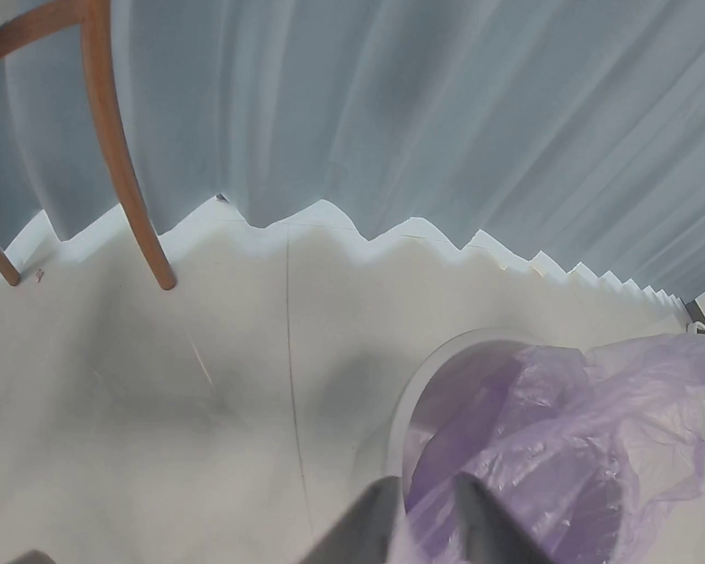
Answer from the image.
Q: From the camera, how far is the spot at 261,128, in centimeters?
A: 35.2 centimeters
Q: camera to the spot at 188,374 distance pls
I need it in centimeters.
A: 35.2 centimeters
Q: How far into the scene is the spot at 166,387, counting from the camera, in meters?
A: 0.335 meters
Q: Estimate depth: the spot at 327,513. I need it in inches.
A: 10.9 inches
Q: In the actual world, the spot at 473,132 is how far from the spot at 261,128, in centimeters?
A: 34.2 centimeters
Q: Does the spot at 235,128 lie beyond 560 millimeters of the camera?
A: No
